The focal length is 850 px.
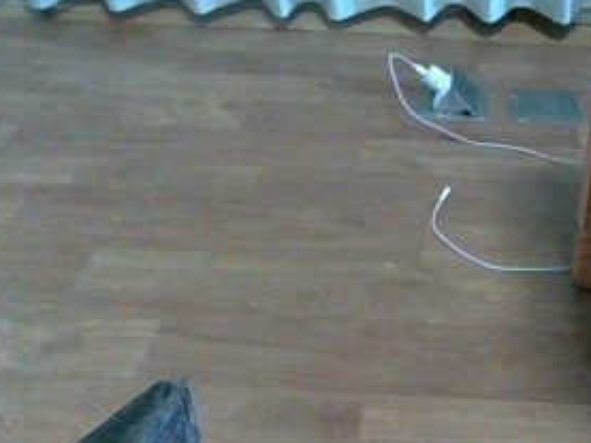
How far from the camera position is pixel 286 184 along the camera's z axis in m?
1.239

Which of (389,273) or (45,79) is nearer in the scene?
(389,273)

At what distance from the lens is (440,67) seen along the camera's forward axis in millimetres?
1582

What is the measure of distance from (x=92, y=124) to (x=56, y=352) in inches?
22.13

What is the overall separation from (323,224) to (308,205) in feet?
0.181

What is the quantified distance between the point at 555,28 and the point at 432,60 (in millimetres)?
329

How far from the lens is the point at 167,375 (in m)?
0.915

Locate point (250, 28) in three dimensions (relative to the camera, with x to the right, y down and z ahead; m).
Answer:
(-0.085, -0.393, 1.793)

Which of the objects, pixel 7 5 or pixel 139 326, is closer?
pixel 139 326

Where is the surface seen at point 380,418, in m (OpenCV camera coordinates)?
(0.085, 0.195, 0.834)

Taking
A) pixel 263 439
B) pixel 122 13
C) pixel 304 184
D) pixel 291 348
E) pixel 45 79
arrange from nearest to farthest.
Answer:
pixel 263 439 → pixel 291 348 → pixel 304 184 → pixel 45 79 → pixel 122 13

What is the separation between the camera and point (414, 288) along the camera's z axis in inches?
39.60

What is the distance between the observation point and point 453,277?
1.020m

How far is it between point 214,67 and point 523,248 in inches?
30.84

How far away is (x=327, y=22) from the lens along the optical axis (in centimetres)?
179.6

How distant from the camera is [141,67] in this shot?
1.643m

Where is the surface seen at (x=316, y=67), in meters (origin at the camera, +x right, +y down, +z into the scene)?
(0.044, -0.286, 1.605)

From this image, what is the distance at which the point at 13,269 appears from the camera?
43.25 inches

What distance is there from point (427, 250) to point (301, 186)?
0.780 feet

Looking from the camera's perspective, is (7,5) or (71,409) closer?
(71,409)

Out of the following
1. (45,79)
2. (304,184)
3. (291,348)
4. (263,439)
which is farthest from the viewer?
(45,79)

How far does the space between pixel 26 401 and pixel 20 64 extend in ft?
3.060

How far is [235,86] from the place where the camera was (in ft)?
5.084
